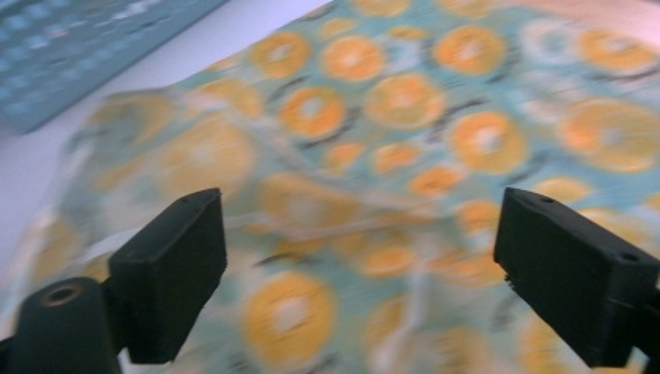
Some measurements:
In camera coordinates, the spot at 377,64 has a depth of 254 mm.
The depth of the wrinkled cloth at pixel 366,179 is 208 mm.
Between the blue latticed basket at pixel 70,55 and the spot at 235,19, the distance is 137 mm.
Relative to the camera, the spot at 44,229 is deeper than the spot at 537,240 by 145 mm.
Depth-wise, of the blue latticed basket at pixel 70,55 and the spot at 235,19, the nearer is the blue latticed basket at pixel 70,55.
